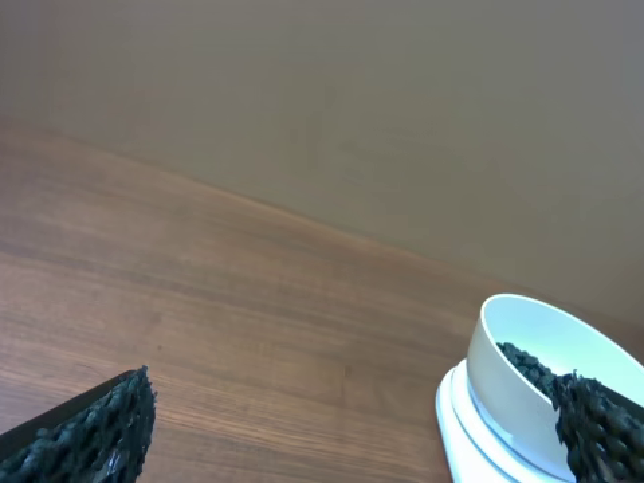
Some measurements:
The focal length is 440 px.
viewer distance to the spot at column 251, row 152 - 23.8 inches
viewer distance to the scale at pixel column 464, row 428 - 12.8 inches
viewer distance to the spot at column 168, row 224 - 19.7 inches
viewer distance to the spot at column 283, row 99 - 22.4 inches
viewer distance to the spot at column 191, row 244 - 18.9 inches
